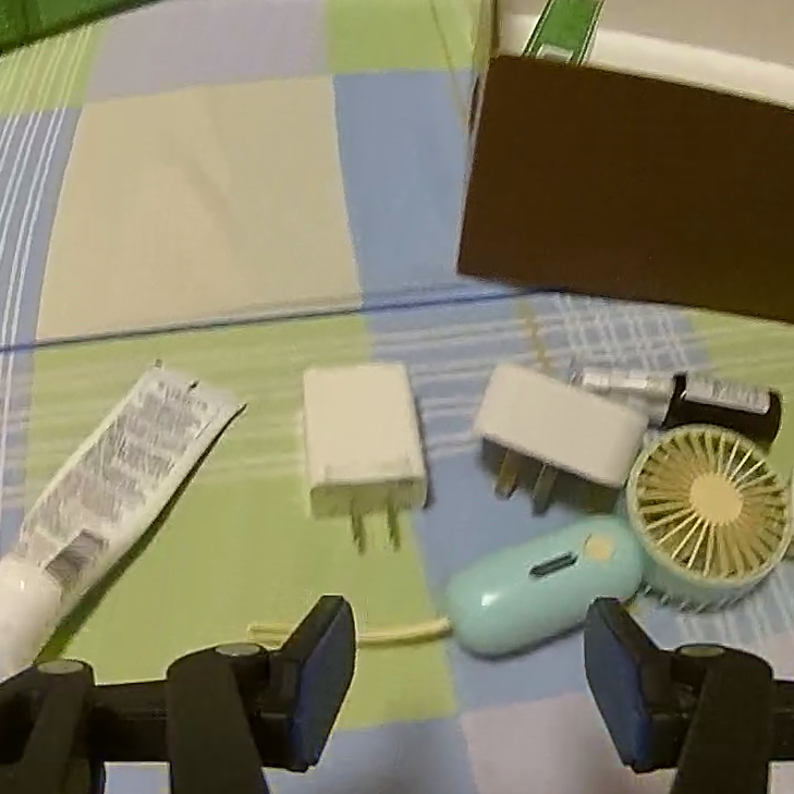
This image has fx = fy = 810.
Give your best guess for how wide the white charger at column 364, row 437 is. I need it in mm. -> Best guess: 42 millimeters.
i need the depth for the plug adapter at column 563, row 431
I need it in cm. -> Maybe 27.3 centimeters.
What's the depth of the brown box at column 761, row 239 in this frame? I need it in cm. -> Looks like 32.7 centimeters.
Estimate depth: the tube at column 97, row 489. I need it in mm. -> About 272 millimeters from the camera.
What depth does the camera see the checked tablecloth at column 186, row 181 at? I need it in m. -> About 0.376 meters from the camera.
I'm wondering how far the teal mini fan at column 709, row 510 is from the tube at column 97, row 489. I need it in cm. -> Roughly 21.9 centimeters in a straight line.
